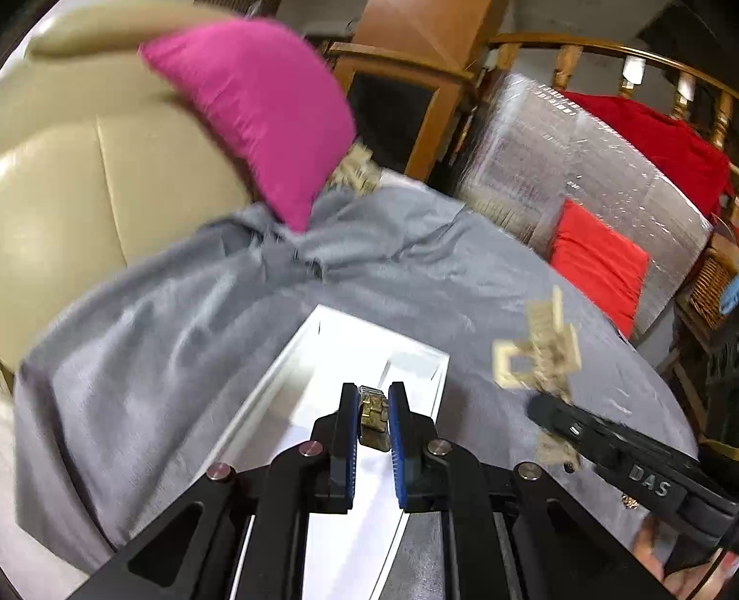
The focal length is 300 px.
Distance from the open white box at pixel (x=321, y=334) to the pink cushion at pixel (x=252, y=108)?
30.5 cm
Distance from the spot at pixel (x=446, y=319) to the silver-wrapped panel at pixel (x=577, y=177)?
83.4 cm
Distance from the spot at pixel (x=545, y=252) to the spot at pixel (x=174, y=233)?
109.6 cm
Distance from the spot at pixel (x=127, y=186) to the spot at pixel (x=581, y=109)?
118.5 cm
